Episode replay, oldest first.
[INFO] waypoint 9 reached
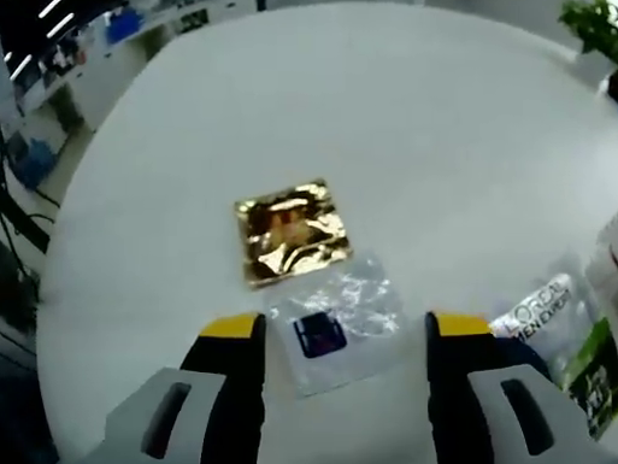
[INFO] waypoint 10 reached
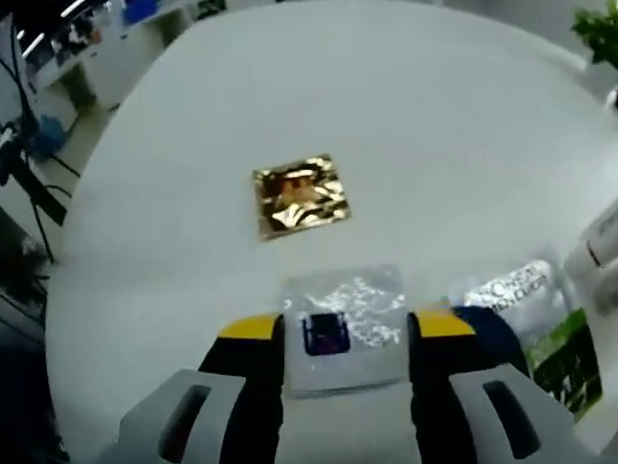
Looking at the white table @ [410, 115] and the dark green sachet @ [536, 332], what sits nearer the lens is the dark green sachet.
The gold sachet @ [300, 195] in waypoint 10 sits 7.2 inches from the camera.
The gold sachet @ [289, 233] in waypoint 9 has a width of 2.5 inches.
